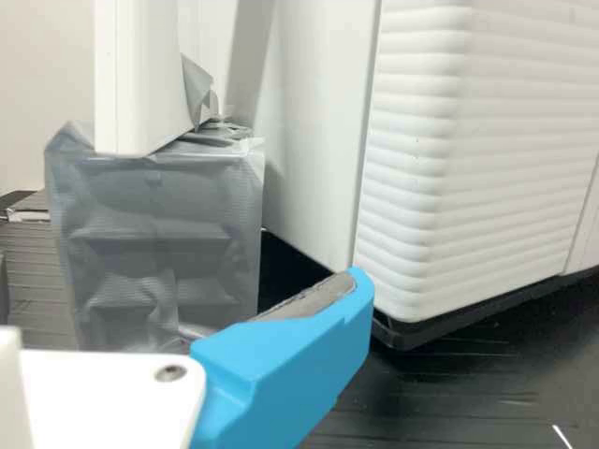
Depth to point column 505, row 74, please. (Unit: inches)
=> About 6.3 in.
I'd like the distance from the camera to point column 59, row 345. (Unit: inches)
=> About 9.0 in.
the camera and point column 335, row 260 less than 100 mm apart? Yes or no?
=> No.
